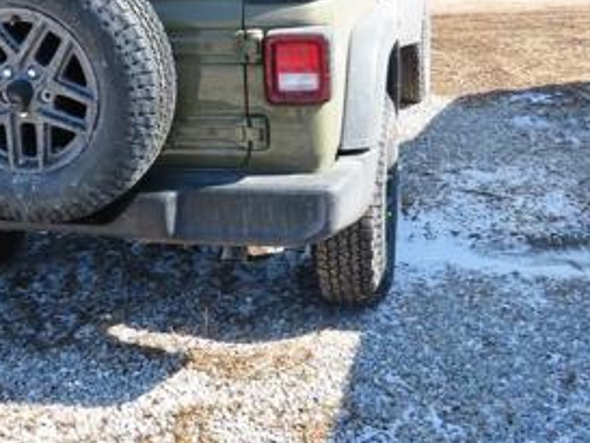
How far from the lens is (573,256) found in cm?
411

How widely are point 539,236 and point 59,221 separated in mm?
2414

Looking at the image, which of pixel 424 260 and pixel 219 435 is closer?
pixel 219 435

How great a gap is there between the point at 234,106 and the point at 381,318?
1.14 metres

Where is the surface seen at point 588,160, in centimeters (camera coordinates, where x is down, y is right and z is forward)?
(-37, 170, 533)

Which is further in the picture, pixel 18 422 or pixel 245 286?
pixel 245 286

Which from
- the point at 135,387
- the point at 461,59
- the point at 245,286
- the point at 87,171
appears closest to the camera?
the point at 87,171

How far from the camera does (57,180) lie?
2726mm

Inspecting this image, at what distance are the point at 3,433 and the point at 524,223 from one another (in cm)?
267

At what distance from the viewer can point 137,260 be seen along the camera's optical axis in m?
4.11

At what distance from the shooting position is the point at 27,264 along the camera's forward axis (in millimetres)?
4125

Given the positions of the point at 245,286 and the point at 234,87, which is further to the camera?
the point at 245,286

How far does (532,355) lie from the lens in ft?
10.9

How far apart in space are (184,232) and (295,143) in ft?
1.55

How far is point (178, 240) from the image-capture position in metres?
2.93

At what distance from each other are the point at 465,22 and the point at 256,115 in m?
8.35

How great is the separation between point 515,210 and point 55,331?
94.4 inches

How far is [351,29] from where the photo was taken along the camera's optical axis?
124 inches

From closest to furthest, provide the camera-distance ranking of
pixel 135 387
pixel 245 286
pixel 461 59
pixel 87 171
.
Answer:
1. pixel 87 171
2. pixel 135 387
3. pixel 245 286
4. pixel 461 59

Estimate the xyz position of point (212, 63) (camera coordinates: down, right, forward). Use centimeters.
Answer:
(-52, -27, 286)

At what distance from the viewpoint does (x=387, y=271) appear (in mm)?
3819

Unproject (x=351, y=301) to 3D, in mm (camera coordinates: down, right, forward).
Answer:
(306, 213, 3558)

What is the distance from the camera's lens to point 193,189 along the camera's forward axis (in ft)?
9.58
